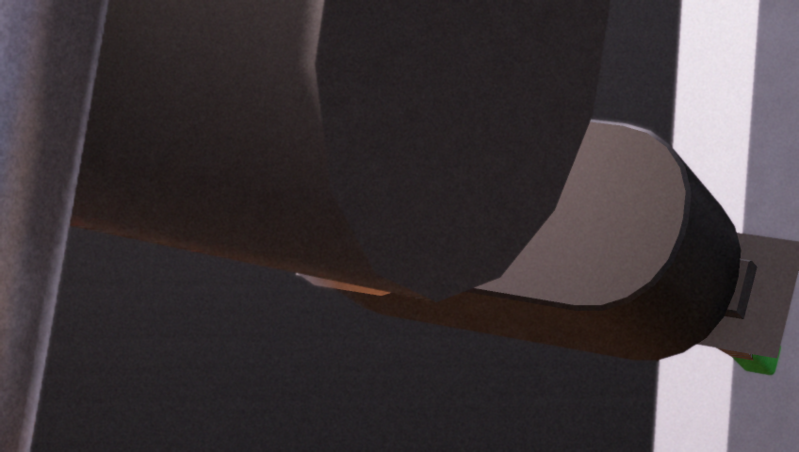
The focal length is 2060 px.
the spot at (x=336, y=88) depth value (meters) ... 0.348
shallower of the spot at (x=323, y=240) and the spot at (x=332, y=363) ... spot at (x=323, y=240)
the spot at (x=667, y=147) distance from viewpoint (meters) ... 0.487
the spot at (x=288, y=276) / the spot at (x=667, y=147) distance (meters) ... 2.715
the spot at (x=606, y=395) camera range (meters) ... 3.304
